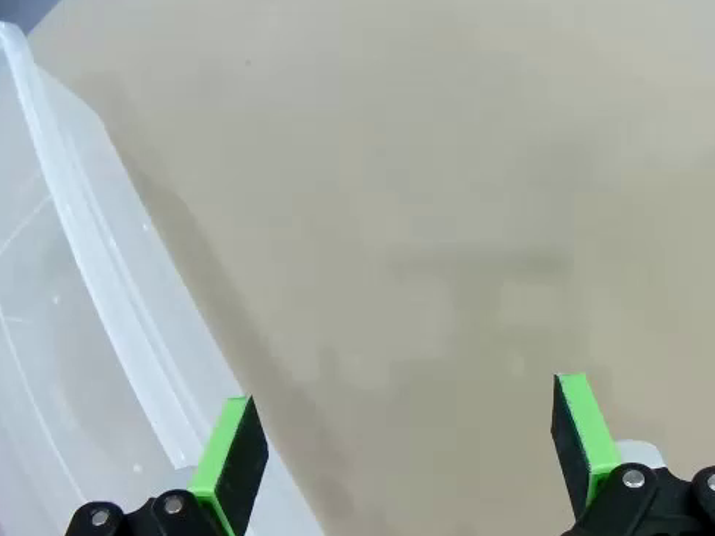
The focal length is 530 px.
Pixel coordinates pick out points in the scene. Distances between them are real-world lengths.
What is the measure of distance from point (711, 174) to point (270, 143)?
0.226m

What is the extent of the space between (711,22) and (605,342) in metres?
0.185

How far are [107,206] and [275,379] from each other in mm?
115

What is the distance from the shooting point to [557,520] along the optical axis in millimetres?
223

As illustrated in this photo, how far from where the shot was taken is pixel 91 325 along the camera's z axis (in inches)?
11.21

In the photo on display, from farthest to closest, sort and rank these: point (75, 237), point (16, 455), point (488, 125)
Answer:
point (16, 455) > point (488, 125) > point (75, 237)

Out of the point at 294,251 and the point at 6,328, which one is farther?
the point at 6,328

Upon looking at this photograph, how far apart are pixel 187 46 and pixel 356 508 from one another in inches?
10.72

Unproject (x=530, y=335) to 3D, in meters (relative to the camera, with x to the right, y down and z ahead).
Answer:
(0.079, 0.031, 0.234)

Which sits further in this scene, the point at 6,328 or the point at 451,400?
the point at 6,328

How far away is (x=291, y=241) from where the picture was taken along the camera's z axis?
0.263 meters

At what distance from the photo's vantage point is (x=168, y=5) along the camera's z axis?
294 millimetres

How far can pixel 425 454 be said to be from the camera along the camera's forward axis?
240 mm

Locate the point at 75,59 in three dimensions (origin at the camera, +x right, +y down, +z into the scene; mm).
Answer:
(-194, -139, 308)

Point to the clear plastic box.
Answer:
[5, 329]

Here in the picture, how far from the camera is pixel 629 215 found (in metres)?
0.228

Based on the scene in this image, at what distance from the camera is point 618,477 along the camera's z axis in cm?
9.2

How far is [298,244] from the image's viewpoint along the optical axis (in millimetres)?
262
